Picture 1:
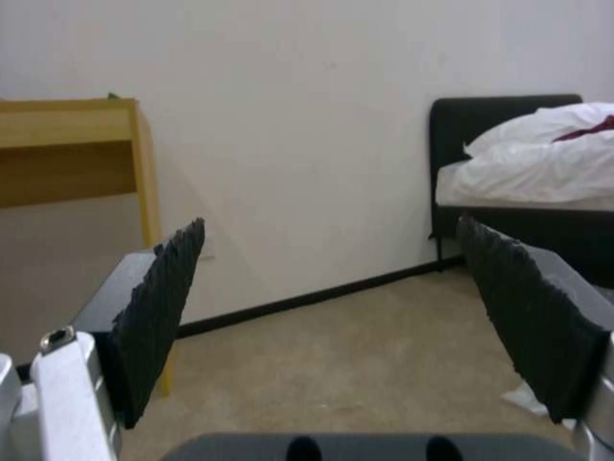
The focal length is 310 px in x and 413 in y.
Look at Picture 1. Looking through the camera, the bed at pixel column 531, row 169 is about 1.33 m away.
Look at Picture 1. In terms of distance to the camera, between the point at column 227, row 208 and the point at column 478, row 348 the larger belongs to the point at column 227, row 208.
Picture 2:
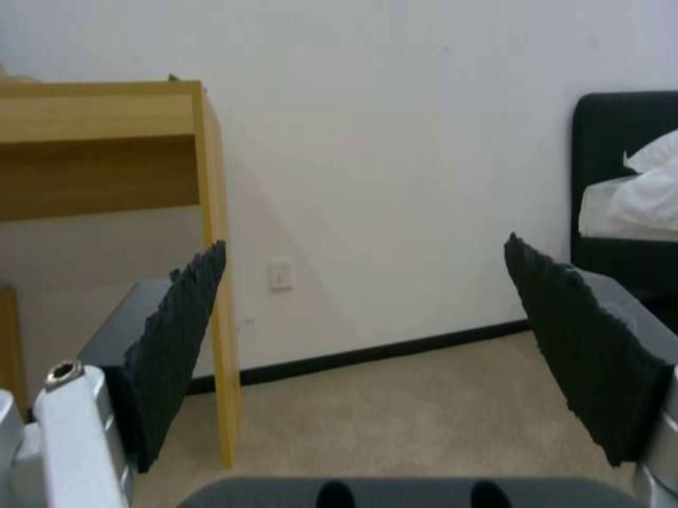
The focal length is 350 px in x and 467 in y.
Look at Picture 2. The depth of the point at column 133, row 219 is 1.26 m.
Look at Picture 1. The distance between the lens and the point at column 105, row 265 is 1.39 m.
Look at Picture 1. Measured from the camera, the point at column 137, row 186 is 1.00 m away.
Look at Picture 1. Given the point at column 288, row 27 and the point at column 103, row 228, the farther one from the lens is the point at column 288, row 27.
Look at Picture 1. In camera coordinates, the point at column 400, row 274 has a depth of 1.87 m.
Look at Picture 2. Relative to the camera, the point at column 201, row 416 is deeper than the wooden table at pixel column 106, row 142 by 0.27 m.
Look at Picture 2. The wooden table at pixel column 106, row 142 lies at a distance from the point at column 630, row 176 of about 1.91 m.
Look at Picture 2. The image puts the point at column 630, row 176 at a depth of 1.43 m.
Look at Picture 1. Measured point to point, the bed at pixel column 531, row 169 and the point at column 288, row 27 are 1.25 m apart.
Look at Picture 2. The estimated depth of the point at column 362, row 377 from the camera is 1.32 m.
